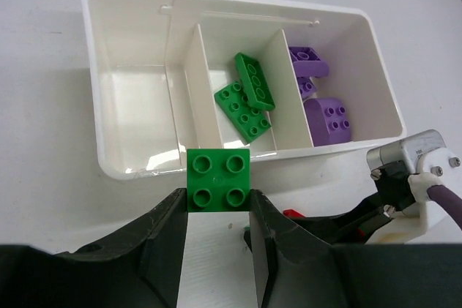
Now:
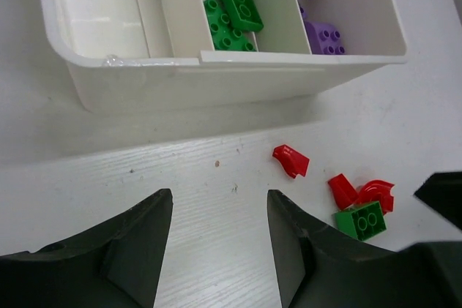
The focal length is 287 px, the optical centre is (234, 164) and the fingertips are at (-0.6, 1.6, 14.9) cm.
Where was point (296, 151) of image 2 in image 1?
[302, 216]
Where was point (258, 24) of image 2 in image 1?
[271, 105]
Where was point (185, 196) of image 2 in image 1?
[201, 255]
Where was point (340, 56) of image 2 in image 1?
[331, 147]
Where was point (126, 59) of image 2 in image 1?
[151, 171]
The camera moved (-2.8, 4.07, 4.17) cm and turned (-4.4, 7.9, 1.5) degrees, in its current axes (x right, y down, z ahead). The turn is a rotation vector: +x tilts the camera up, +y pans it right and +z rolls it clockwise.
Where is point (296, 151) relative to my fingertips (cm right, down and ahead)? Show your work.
Match in image 1: (302, 216)
Lens distortion: small
Without the rotation = (302, 216) rotated by (4.4, -7.9, -1.5) degrees = (262, 191)
Parallax in y = 191 - 151 = 40 px
Pixels from centre = 191 - 164 = 27 px
Depth = (focal length · move down - pixels from centre · move ahead) / parallax = (287 · 4.07 - 27 · 4.17) / 40 = (1168.09 - 112.59) / 40 = 1055.5 / 40 = 26.4 cm
Right of the camera = (x - centre x) · depth / focal length = (296 - 234) · 26.4 / 287 = 5.7 cm
Down from the camera = (y - centre y) · depth / focal length = (151 - 164) · 26.4 / 287 = -1.2 cm
Offset = (right, down, depth) - fingertips = (5.7, -1.2, 26.4) - (-0.6, 1.6, 14.9) = (6.3, -2.8, 11.5) cm
Would closing now pinch that exact spot? no
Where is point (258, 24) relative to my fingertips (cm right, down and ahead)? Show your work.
Match in image 1: (271, 105)
Lens distortion: small
Without the rotation = (271, 105) rotated by (4.4, -7.9, -1.5) degrees = (230, 82)
Parallax in y = 82 - 24 = 58 px
Pixels from centre = 82 - 164 = -82 px
Depth = (focal length · move down - pixels from centre · move ahead) / parallax = (287 · 4.07 - (-82) · 4.17) / 58 = (1168.09 - (-341.94)) / 58 = 1510.03 / 58 = 26.0 cm
Right of the camera = (x - centre x) · depth / focal length = (258 - 234) · 26.0 / 287 = 2.2 cm
Down from the camera = (y - centre y) · depth / focal length = (24 - 164) · 26.0 / 287 = -12.7 cm
Offset = (right, down, depth) - fingertips = (2.2, -12.7, 26.0) - (-0.6, 1.6, 14.9) = (2.8, -14.3, 11.1) cm
Would closing now pinch that exact spot? no
